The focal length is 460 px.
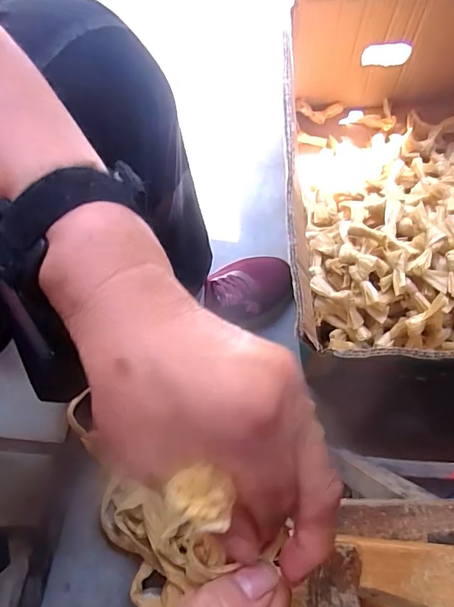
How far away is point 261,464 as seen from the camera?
151mm

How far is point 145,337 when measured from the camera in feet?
0.546

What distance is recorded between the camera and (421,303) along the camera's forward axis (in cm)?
50.5

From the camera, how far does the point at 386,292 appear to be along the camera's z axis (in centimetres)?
51.0

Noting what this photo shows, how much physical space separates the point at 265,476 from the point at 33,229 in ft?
0.420

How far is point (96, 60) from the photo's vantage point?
300 millimetres

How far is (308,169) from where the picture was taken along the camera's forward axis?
2.480 feet

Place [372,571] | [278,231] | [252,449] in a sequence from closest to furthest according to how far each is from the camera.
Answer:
[252,449] < [372,571] < [278,231]

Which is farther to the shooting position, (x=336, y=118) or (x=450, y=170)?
(x=336, y=118)

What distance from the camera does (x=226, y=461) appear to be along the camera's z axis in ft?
0.498

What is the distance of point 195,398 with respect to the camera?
15.2cm

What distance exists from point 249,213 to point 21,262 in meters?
0.578

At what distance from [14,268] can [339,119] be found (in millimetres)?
688

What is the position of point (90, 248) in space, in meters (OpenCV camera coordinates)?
(-0.050, -0.019, 0.184)

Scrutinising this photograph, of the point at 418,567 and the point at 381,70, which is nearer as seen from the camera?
the point at 418,567

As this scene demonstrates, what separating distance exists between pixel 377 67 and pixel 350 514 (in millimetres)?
653

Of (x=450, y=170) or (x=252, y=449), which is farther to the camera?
(x=450, y=170)

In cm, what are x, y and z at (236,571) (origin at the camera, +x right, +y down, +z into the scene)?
(0.4, 10.8, 17.5)

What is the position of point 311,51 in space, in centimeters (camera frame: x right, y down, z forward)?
(12.3, -34.8, 68.9)

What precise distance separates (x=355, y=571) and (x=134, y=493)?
41.7 centimetres

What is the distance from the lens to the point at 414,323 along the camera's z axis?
49.0cm

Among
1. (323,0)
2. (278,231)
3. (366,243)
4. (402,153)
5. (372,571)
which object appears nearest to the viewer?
(372,571)

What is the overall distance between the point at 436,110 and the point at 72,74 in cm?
66.8
